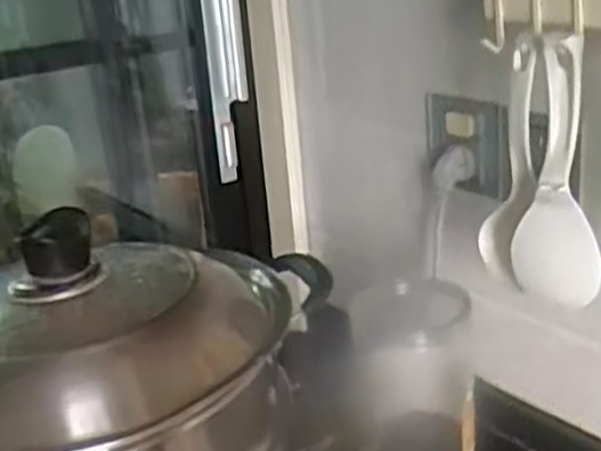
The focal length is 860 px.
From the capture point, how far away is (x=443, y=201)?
2.584 feet

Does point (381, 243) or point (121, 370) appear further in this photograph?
point (381, 243)

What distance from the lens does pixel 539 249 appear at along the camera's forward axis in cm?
60.9

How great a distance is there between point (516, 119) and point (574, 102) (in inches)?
1.81

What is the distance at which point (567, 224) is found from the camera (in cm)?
58.4

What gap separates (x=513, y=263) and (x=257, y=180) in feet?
1.534

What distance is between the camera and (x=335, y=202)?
100.9 cm

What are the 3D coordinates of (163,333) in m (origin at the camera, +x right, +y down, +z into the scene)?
(-0.079, 0.062, 0.504)

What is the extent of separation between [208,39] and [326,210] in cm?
23.8

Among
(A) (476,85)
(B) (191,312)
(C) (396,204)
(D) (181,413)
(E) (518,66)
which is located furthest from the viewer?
(C) (396,204)

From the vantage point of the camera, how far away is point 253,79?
3.471ft

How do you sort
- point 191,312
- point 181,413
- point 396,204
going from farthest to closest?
point 396,204 > point 191,312 > point 181,413

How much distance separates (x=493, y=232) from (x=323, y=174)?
1.254 ft

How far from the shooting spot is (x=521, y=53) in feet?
1.911

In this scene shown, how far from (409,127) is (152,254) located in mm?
397

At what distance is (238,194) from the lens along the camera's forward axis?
104.3 cm

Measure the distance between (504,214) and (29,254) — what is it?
341 millimetres

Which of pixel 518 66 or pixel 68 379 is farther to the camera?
pixel 518 66

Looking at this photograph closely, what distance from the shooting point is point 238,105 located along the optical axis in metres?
1.032

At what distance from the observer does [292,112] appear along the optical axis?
3.375ft

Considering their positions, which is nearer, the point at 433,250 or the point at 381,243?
the point at 433,250

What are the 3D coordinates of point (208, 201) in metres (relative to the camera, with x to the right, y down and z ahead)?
(-0.113, -0.029, 1.068)

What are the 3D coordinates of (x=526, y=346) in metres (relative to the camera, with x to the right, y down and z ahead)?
(0.206, 0.111, 0.780)
